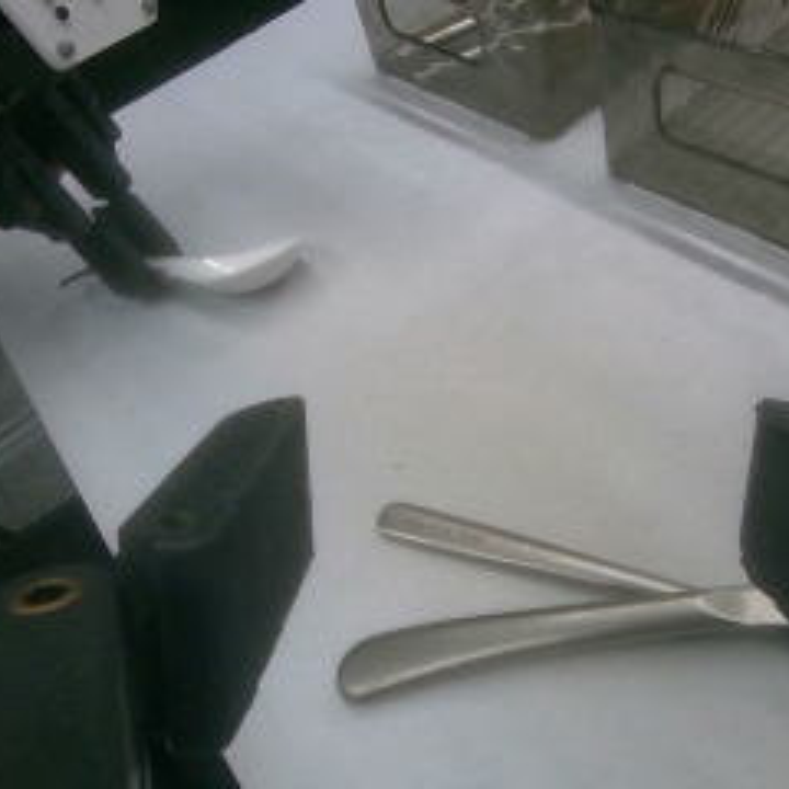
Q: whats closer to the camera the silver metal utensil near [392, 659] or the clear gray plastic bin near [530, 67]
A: the silver metal utensil
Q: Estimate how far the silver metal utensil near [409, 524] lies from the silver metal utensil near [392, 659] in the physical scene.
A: 4.5 centimeters
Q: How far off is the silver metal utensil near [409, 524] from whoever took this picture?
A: 23.8 centimeters
